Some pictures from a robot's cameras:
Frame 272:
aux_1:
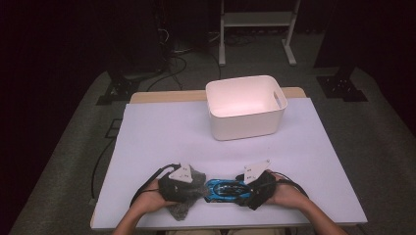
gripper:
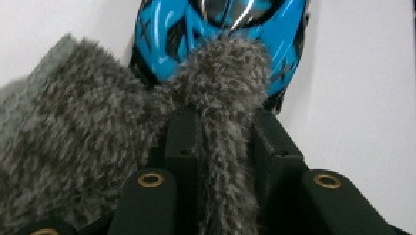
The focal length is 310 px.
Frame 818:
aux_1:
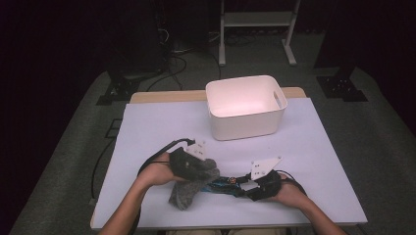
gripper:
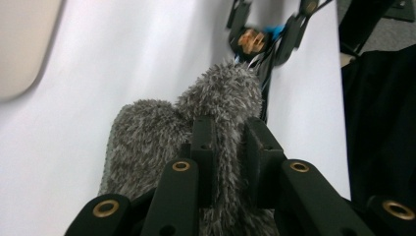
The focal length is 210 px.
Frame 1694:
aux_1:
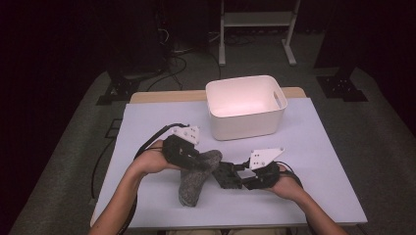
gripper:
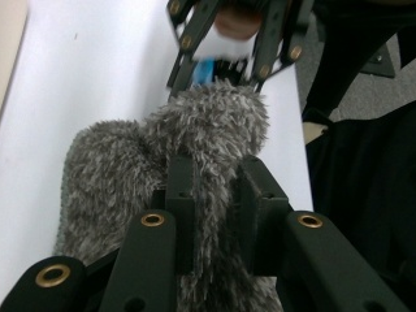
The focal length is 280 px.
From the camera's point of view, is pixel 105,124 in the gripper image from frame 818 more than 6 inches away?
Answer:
Yes
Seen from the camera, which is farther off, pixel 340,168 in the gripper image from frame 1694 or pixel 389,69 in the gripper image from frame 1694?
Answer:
Farther: pixel 389,69 in the gripper image from frame 1694
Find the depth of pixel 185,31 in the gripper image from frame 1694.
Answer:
I'd say 6.8 inches.
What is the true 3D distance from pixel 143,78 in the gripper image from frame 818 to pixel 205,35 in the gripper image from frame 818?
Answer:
roughly 3.1 inches
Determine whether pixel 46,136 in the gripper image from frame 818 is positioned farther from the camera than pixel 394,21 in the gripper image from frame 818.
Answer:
No
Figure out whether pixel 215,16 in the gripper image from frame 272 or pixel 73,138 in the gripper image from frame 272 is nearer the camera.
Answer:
Closer: pixel 73,138 in the gripper image from frame 272
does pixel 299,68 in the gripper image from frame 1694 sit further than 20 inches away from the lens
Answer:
Yes
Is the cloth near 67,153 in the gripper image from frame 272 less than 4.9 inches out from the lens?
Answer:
Yes
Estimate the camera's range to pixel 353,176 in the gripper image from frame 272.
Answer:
5.2 inches or so.
